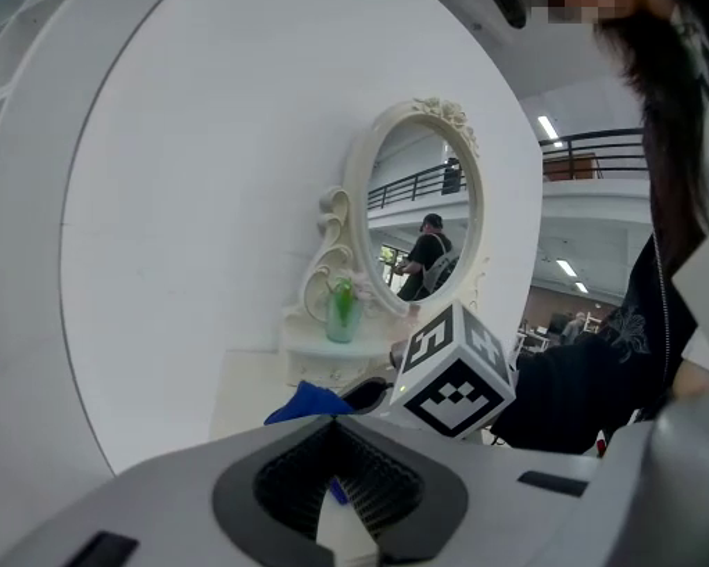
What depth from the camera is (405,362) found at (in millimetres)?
158

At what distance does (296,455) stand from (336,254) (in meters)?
0.441

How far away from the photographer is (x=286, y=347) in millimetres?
356

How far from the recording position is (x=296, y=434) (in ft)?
0.243

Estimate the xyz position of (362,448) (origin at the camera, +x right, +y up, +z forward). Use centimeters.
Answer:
(0.5, -6.8, 7.1)

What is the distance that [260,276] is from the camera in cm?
46.3

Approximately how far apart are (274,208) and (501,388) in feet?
1.644

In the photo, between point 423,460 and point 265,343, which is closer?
point 423,460

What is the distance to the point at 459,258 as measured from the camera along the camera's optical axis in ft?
2.371

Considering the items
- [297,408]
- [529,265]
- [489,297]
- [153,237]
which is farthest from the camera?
[529,265]

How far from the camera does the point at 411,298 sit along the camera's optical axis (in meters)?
0.642

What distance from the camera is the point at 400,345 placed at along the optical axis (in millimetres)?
197

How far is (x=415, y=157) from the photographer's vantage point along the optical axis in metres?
0.582

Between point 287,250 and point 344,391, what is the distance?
0.358 meters

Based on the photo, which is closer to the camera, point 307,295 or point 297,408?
point 297,408

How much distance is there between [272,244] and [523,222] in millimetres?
1107

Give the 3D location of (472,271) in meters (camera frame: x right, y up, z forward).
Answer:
(0.414, 0.051, 0.696)

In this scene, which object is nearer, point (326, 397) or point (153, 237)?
point (326, 397)

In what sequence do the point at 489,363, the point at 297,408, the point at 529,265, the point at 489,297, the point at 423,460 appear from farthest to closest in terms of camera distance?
the point at 529,265
the point at 489,297
the point at 297,408
the point at 489,363
the point at 423,460

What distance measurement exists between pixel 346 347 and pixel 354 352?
0.081 feet

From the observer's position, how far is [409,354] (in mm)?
164

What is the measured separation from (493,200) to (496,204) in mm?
27

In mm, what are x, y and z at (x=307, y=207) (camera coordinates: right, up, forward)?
(-109, 183, 483)
